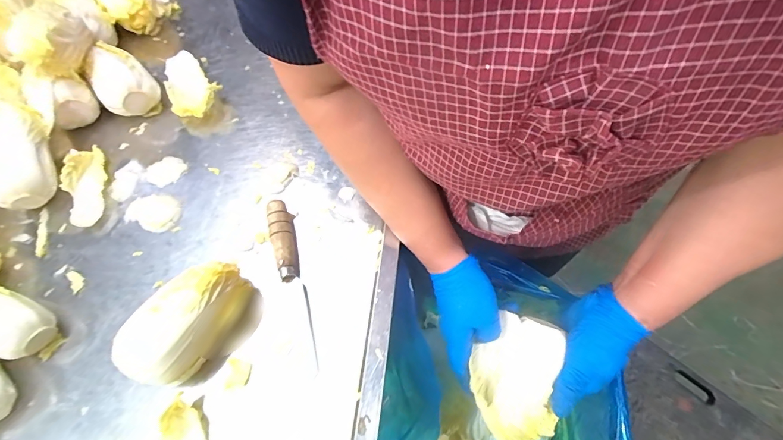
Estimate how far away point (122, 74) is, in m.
0.501
